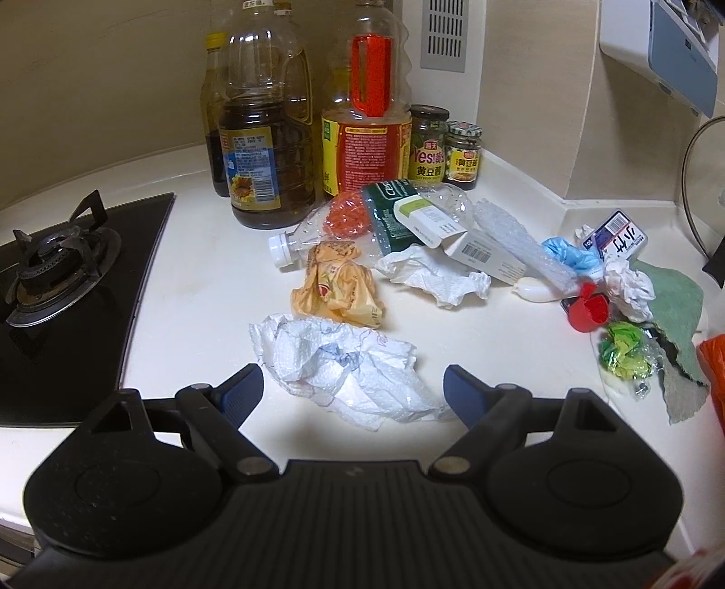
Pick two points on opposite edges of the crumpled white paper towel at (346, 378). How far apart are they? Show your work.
True size ~ 6.3 cm
Edge pixels: (334, 413), (365, 327)
Size in pixels = sqrt((365 - 334)**2 + (413 - 327)**2) = 91 px
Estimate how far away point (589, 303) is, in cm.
26.6
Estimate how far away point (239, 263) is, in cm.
35.1
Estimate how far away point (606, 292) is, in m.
0.260
